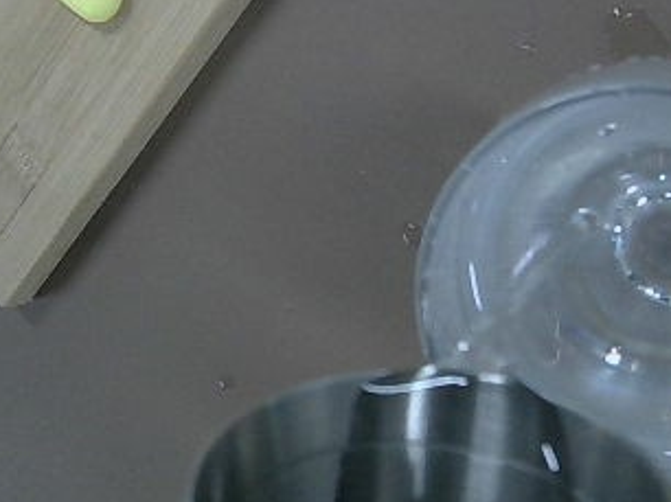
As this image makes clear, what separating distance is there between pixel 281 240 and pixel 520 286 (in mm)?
199

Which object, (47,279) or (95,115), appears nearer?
(95,115)

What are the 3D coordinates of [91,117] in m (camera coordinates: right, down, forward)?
(-0.092, -0.051, 0.383)

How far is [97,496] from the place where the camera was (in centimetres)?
41.8

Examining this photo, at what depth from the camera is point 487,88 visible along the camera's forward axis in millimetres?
344

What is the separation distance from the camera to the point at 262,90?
374mm

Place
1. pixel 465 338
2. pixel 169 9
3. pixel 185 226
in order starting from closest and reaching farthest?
pixel 465 338, pixel 169 9, pixel 185 226

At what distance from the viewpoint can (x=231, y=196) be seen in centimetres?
38.3

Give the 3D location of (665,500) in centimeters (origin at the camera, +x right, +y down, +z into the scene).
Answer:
(5.3, 4.0, 16.8)

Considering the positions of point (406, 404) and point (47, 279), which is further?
point (47, 279)

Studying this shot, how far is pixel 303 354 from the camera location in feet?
1.242

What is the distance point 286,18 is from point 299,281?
0.316 ft

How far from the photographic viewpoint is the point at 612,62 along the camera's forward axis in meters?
0.329

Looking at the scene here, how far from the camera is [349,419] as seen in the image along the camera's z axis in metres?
0.206

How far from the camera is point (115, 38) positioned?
1.233ft

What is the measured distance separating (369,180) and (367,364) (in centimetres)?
6.7

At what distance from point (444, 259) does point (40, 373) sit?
11.78 inches

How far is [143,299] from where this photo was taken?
40.1 centimetres

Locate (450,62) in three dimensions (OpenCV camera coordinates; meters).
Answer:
(0.039, -0.065, 0.348)

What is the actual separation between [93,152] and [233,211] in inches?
2.28

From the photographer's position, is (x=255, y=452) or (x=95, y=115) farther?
(x=95, y=115)

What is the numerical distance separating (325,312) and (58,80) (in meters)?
0.135

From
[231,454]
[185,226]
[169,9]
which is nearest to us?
[231,454]
